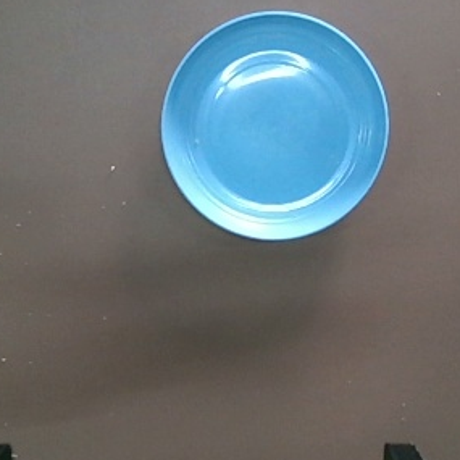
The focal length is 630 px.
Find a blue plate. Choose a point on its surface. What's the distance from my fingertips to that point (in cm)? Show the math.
Where the fingertips would meet: at (201, 456), depth ≈ 16.4 cm
Blue plate: at (276, 125), depth ≈ 56.1 cm
Ahead = object depth - fingertip depth = 56.1 - 16.4 = 39.7 cm
Right of the fingertips ≈ 4.2 cm
Down from the fingertips ≈ -14.7 cm
Distance = sqrt(ahead^2 + right^2 + down^2) = sqrt(39.7^2 + 4.2^2 + (-14.7)^2) = 42.5 cm
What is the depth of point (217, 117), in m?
0.559
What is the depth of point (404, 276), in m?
0.596
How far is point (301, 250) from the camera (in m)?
0.589
